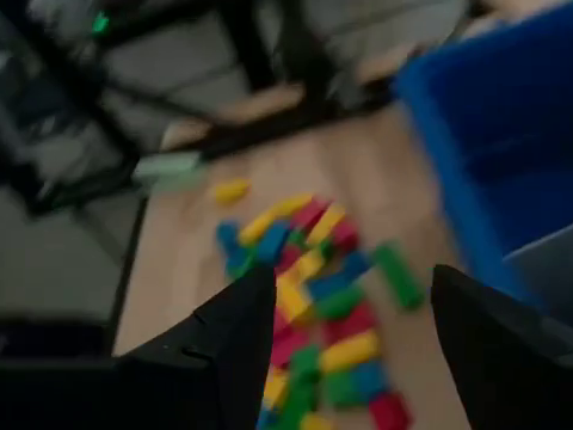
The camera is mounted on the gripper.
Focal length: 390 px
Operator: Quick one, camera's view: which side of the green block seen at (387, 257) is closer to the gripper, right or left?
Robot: Left
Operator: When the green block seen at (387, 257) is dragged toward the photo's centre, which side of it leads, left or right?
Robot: Left
